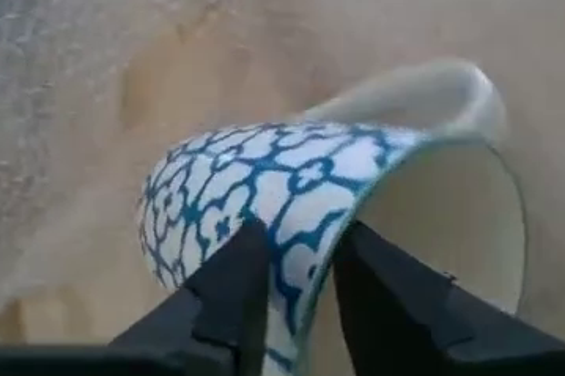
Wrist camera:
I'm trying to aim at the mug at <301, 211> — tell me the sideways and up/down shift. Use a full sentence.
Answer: In its own frame, the gripper should go toward the mug at <301, 211> by 0.002 m to the left and 0.015 m up.
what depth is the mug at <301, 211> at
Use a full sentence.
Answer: Looking through the camera, the mug at <301, 211> is about 0.092 m away.
